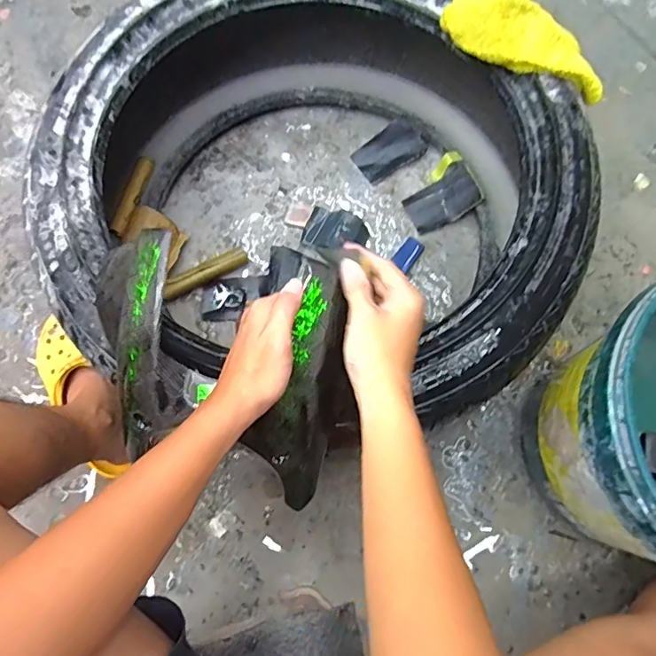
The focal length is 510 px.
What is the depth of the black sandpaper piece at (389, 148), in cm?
85.7
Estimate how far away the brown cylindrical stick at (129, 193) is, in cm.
80.9
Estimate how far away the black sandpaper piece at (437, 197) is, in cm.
82.6
